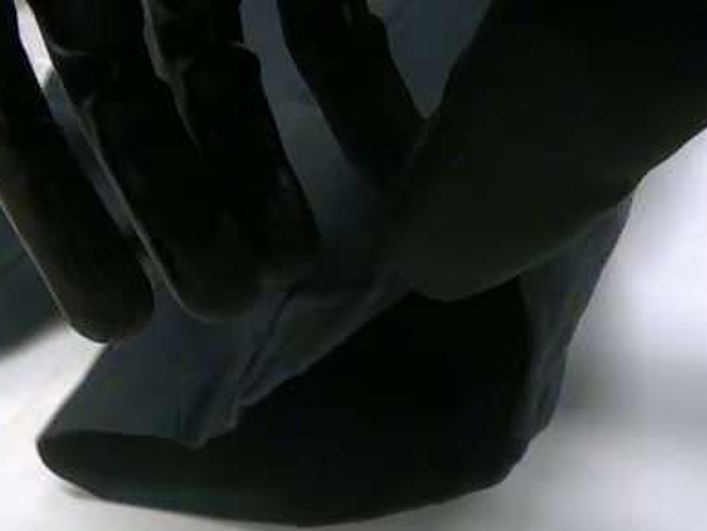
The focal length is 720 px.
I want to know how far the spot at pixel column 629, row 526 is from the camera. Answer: 20.5 cm
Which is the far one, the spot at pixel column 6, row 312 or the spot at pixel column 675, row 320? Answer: the spot at pixel column 6, row 312
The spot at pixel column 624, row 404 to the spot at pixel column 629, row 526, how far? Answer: 4.2 cm
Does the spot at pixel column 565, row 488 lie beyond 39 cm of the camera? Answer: no
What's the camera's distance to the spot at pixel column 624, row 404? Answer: 23.2 cm
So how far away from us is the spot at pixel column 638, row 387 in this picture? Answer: 23.5 cm
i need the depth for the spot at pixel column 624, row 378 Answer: 23.9 cm
